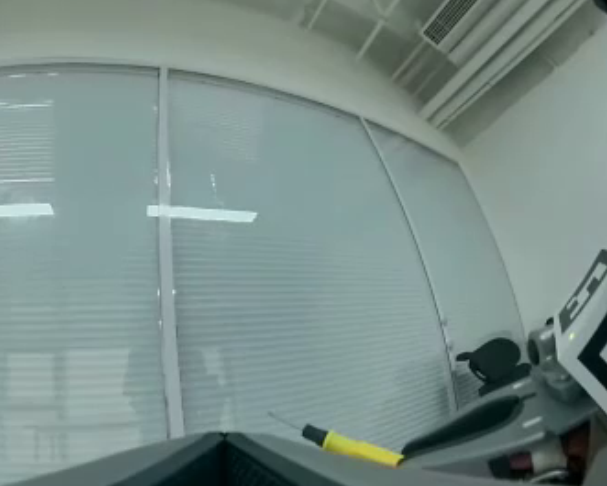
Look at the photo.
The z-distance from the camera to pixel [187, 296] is 64 centimetres.
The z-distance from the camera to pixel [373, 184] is 132 centimetres.
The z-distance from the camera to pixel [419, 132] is 202 centimetres.
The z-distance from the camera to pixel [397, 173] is 151 centimetres.
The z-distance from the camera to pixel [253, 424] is 57 centimetres.
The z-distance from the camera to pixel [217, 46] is 132 centimetres.
